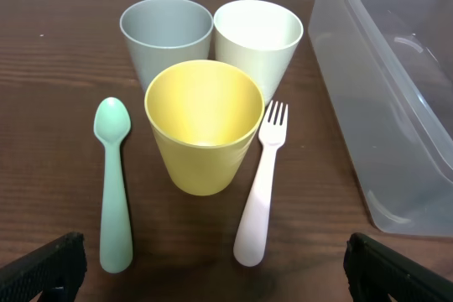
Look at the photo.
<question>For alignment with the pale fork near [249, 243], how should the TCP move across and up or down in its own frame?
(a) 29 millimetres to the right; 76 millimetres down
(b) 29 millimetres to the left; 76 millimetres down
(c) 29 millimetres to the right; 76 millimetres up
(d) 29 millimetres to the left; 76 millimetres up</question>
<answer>a</answer>
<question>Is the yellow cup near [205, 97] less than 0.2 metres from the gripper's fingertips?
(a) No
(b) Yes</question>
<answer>b</answer>
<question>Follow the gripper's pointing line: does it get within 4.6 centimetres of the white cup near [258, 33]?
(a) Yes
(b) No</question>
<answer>b</answer>
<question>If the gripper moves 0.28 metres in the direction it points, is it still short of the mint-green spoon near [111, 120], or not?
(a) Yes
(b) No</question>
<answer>b</answer>
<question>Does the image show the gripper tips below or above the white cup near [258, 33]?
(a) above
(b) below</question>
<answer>b</answer>
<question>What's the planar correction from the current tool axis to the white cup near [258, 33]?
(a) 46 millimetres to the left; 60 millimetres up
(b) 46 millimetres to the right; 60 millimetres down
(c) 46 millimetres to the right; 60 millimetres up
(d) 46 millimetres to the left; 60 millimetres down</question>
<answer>c</answer>
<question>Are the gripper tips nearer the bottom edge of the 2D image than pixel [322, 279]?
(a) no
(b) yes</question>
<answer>a</answer>
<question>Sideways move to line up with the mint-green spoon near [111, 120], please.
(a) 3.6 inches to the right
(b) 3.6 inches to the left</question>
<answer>b</answer>
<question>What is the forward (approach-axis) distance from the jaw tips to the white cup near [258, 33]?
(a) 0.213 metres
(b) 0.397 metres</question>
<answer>a</answer>
